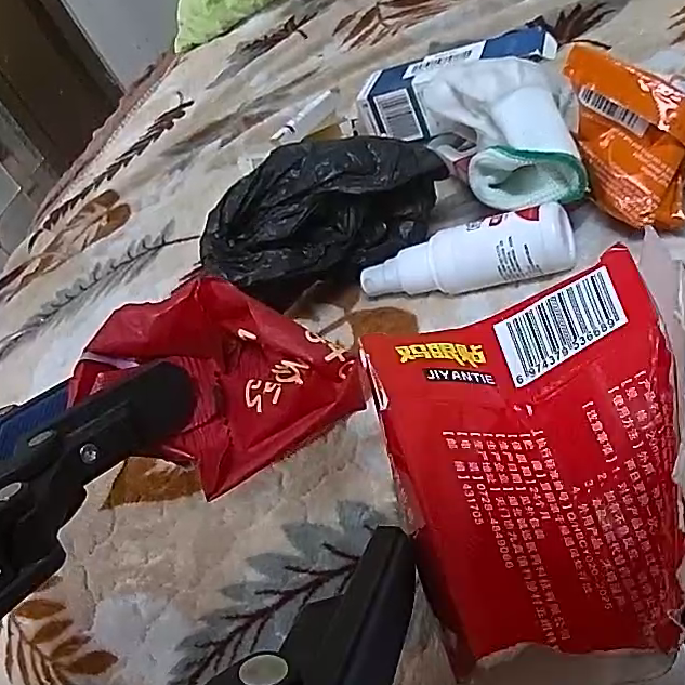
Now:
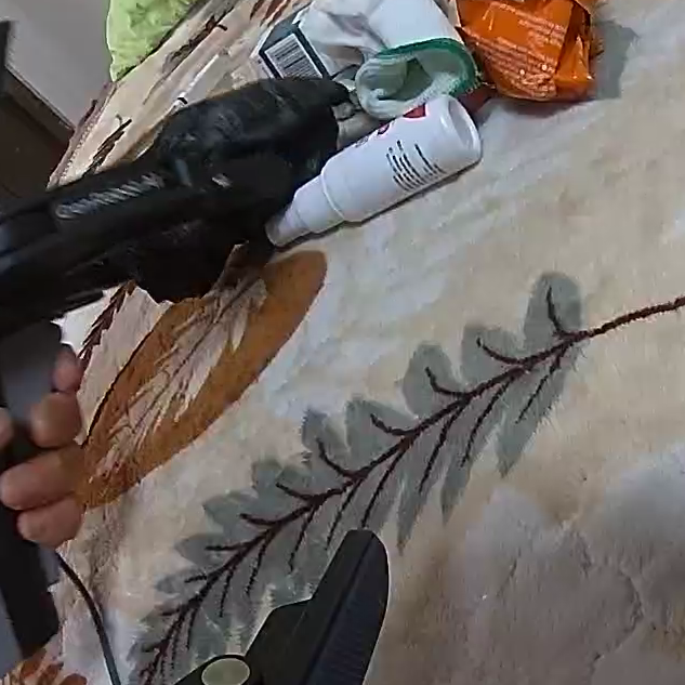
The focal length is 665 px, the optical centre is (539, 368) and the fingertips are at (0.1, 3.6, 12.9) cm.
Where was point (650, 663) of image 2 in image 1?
out of view
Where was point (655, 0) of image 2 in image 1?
out of view
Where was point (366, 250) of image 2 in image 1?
[458, 322]
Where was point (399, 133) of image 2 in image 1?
[512, 230]
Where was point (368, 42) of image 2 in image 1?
[486, 128]
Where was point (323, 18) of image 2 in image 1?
[445, 91]
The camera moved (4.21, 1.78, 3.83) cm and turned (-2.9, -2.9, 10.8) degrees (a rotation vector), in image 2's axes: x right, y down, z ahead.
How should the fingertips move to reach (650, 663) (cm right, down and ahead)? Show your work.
Match in image 1: out of view, so can't triangulate
Estimated depth: about 13.1 cm
Right of the camera: about 2.4 cm
Down from the camera: about 6.3 cm
From the fingertips = (right, down, depth) - fingertips = (2.4, 6.3, 13.1) - (0.1, 3.6, 12.9) = (2.3, 2.7, 0.2) cm
Between the fingers? no
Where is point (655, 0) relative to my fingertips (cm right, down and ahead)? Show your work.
Match in image 1: out of view, so can't triangulate
Estimated depth: about 25.5 cm
Right of the camera: about 5.0 cm
Down from the camera: about -16.1 cm
From the fingertips = (right, down, depth) - fingertips = (5.0, -16.1, 25.5) - (0.1, 3.6, 12.9) = (4.9, -19.7, 12.6) cm
Between the fingers? no
